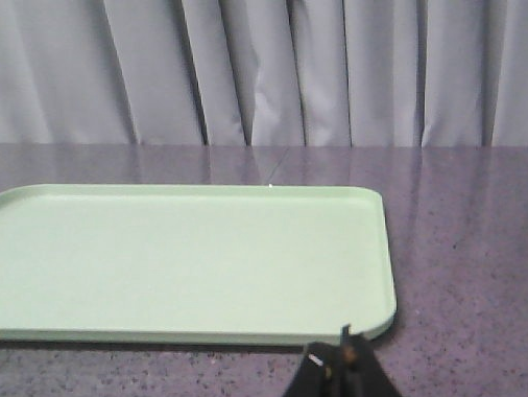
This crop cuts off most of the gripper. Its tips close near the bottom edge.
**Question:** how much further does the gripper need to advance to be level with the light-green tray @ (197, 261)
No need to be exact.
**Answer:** 0.26 metres

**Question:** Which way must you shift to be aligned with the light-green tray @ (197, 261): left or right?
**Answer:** Left

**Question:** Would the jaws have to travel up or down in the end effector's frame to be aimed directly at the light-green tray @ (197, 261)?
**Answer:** Down

